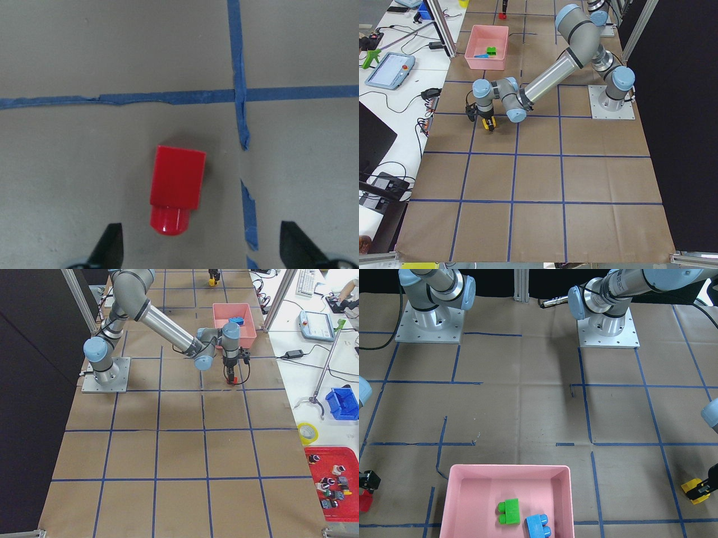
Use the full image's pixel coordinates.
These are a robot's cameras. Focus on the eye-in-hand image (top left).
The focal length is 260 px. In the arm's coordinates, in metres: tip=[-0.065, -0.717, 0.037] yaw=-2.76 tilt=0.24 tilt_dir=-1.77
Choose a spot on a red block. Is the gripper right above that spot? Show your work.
Red block: at (174, 188)
Where the gripper would land: (190, 215)
Error right in the picture ≈ -0.014 m
Error up in the picture ≈ 0.025 m
Picture right, in the arm's axes = (cos(yaw), sin(yaw)) = (cos(-2.76), sin(-2.76)) = (-0.928, -0.372)
Picture up, in the arm's axes = (-sin(yaw), cos(yaw)) = (0.372, -0.928)
Move = error right * picture right + error up * picture up = -0.014 * (-0.928, -0.372) + 0.025 * (0.372, -0.928) = (0.022, -0.018) m
Target = tip + move = (-0.065, -0.717) + (0.022, -0.018) = (-0.043, -0.735) m
Length of the move = sqrt(0.022^2 + (-0.018)^2) = 0.028 m
Lined up (within 0.02 m)? 0.028 >= 0.02, so no
